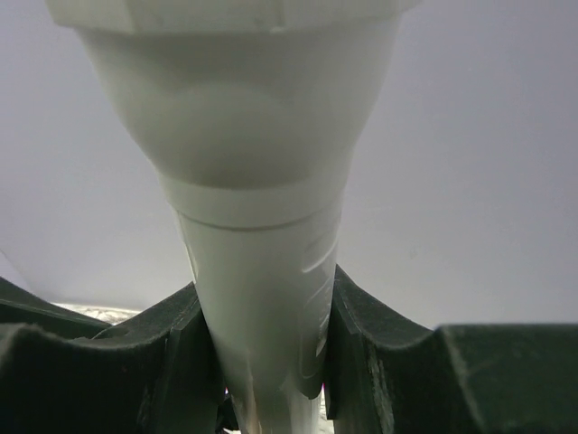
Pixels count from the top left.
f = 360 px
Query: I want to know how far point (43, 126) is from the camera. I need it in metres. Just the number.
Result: 0.538
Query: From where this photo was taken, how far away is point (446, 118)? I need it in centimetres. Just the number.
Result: 33.8
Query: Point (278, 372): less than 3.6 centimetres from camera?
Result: No.
